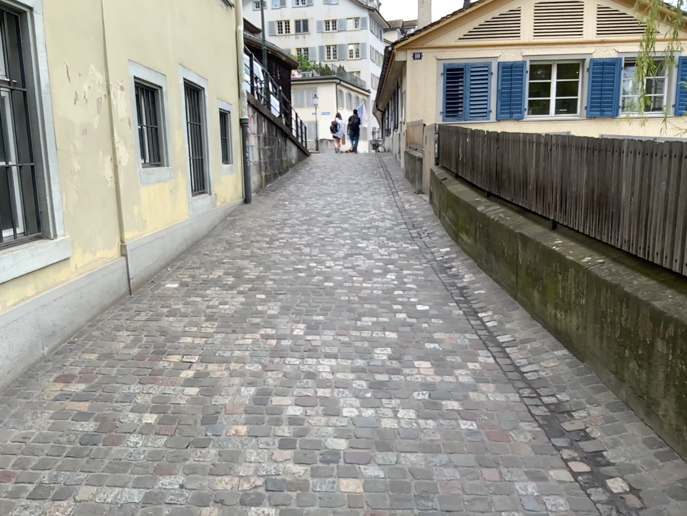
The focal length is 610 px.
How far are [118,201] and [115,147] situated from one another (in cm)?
44

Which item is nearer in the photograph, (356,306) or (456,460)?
(456,460)

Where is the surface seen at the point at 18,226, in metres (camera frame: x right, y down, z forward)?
(-1.95, -0.19, 3.66)

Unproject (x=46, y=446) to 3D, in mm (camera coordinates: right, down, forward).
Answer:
(-1290, 818, 2643)

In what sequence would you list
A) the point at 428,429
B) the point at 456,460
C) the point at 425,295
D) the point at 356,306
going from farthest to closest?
the point at 425,295
the point at 356,306
the point at 428,429
the point at 456,460

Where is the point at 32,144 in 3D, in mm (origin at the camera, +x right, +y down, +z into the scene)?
(-1938, -707, 3809)

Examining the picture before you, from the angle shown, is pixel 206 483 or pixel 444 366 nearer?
pixel 206 483

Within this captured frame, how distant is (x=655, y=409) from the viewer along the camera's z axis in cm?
274

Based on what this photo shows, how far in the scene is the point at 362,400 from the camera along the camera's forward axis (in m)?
3.15

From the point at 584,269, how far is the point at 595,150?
2.24 ft

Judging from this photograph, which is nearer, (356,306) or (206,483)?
(206,483)

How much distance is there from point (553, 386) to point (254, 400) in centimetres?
159

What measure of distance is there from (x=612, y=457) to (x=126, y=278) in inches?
146

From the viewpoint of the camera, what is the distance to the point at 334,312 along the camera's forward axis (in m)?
4.53

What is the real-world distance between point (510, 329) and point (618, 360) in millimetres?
1111

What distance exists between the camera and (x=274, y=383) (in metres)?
3.33

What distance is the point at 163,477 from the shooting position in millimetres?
2445

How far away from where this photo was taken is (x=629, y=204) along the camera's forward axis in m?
3.16

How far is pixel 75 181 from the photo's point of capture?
413 cm

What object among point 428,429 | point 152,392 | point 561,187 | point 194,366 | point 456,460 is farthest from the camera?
point 561,187

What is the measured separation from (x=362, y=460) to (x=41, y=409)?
161 cm

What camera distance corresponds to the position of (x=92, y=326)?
4.13 metres

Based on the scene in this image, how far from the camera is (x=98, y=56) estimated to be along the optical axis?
4.53 meters
